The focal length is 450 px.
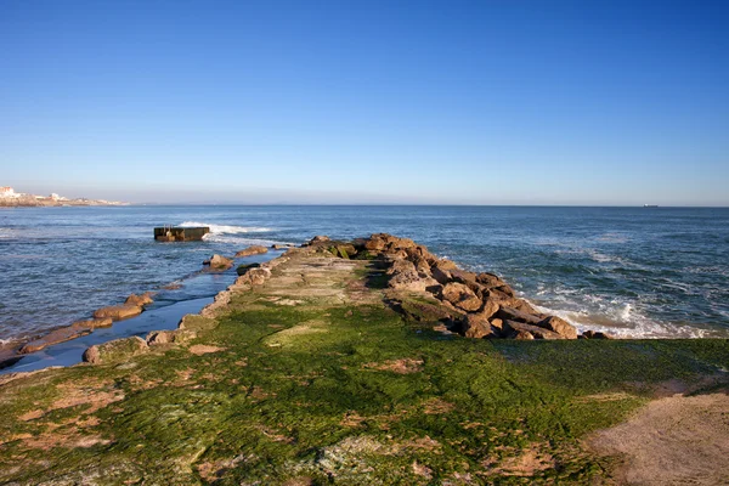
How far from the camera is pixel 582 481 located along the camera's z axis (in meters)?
3.55

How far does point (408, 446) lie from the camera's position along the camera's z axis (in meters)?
4.01

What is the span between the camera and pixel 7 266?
20.6 m

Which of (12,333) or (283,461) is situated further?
(12,333)

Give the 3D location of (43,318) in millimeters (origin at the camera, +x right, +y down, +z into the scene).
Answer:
(-7995, 1889, 11281)

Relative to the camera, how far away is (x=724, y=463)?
3795mm

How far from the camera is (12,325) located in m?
10.7

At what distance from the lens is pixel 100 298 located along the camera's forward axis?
14.1 m

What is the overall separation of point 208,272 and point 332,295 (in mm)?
11252

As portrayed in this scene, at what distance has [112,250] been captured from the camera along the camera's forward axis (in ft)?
93.6

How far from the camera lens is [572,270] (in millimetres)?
22578

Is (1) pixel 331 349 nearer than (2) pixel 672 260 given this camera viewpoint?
Yes

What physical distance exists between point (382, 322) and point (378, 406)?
138 inches

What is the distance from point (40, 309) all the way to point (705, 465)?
47.5 feet

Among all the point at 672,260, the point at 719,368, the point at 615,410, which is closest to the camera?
the point at 615,410

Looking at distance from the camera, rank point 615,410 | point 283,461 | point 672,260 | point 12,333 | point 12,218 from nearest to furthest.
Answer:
1. point 283,461
2. point 615,410
3. point 12,333
4. point 672,260
5. point 12,218

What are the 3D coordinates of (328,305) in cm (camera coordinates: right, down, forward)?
(-75, 130, 945)

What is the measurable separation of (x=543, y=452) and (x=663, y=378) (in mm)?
2795

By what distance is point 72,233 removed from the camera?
136 ft

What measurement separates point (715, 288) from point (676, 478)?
18193 millimetres

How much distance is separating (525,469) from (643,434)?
1.42 meters

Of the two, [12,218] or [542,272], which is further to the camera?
[12,218]

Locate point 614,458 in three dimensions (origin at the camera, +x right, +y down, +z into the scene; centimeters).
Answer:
(213, 184, 386)
